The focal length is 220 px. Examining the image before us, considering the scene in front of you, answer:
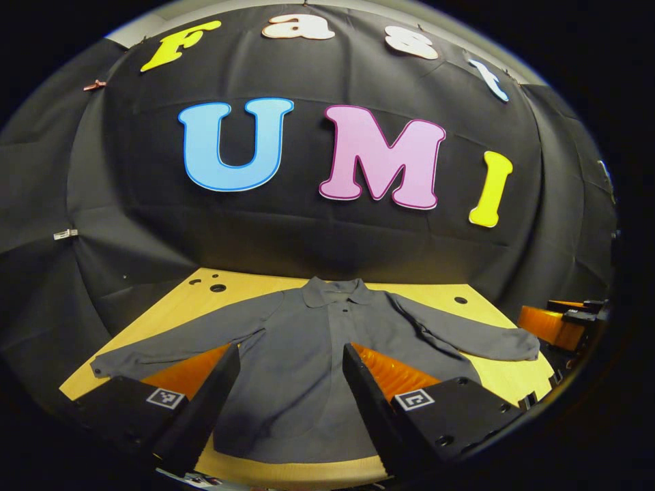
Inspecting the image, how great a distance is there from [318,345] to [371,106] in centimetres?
68.3

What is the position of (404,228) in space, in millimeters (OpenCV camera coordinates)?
(238, -58, 645)

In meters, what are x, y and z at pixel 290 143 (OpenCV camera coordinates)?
(-0.086, -0.306, 0.513)

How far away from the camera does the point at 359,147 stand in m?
0.525

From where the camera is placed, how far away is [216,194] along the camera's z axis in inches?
22.02

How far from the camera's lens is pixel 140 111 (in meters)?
0.379

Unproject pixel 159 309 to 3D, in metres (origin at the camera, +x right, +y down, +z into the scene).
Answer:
(-0.451, 0.203, 0.445)

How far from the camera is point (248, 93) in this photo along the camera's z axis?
42.9 centimetres

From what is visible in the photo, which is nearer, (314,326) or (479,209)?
(314,326)

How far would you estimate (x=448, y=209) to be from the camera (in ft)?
1.929

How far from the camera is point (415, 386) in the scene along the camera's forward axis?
87 millimetres

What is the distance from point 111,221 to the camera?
48.5cm

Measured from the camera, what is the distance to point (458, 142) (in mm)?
492

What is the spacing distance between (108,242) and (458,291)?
1318 millimetres

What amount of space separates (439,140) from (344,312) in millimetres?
613

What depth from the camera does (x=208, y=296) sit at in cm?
56.8

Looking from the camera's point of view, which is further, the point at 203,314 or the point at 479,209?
the point at 479,209

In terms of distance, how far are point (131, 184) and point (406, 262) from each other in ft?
3.280

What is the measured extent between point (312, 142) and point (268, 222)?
28.9 cm

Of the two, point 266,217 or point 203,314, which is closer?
point 203,314

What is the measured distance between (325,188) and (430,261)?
17.44 inches
